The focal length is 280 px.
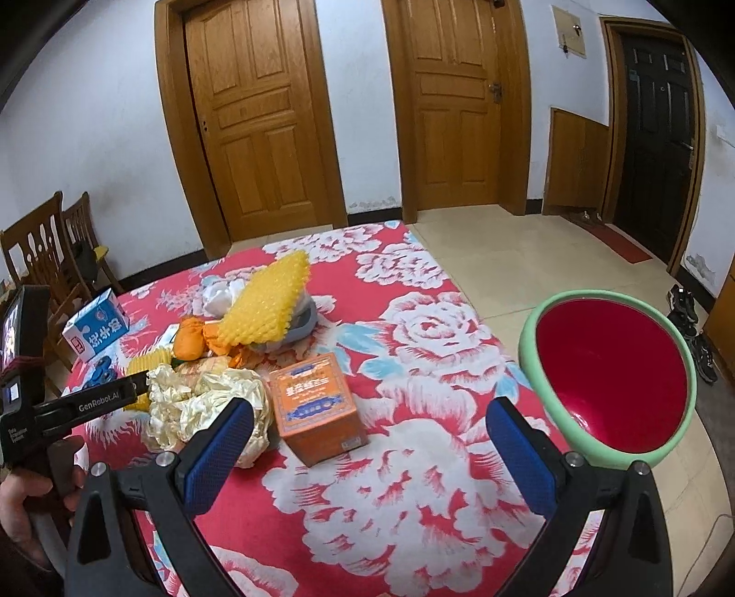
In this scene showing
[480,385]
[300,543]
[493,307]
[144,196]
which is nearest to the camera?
[300,543]

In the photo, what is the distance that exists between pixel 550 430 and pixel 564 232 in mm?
2036

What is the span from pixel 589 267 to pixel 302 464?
1749 millimetres

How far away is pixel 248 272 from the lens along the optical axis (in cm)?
37.1

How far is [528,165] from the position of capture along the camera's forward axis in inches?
61.61

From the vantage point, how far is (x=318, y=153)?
155.7 centimetres

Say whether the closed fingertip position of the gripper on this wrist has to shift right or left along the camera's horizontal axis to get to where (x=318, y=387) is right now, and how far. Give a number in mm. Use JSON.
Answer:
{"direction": "left", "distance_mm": 29}

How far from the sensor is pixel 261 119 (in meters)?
1.37

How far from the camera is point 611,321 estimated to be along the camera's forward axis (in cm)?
28.7

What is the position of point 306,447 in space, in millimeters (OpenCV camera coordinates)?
(-35, 73, 146)

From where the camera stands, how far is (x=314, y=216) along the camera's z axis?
1.86 metres

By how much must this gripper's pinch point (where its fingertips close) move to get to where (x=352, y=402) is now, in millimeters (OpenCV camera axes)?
(-10, 8, 17)

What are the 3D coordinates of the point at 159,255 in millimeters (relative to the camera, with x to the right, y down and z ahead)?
(-1508, -460, 1586)

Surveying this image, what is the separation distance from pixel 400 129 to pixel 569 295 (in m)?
1.53

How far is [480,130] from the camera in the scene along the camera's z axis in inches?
62.68

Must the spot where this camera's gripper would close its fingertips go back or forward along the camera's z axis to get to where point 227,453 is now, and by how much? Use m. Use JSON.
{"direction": "back", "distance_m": 0.048}

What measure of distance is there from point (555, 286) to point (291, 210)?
170.1cm

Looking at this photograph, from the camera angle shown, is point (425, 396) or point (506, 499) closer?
point (506, 499)

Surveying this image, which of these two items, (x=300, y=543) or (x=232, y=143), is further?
(x=232, y=143)

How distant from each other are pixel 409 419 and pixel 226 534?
5.84 inches

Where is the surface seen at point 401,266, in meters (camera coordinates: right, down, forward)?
(0.039, -0.063, 0.331)

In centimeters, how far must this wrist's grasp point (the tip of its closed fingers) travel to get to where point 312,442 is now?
4.8

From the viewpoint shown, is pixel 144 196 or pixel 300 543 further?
pixel 144 196

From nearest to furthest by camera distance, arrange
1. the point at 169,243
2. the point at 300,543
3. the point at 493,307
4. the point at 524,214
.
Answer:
the point at 300,543, the point at 493,307, the point at 169,243, the point at 524,214

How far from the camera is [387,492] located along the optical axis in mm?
144

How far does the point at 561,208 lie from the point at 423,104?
4.477ft

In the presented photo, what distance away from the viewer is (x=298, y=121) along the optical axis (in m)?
1.41
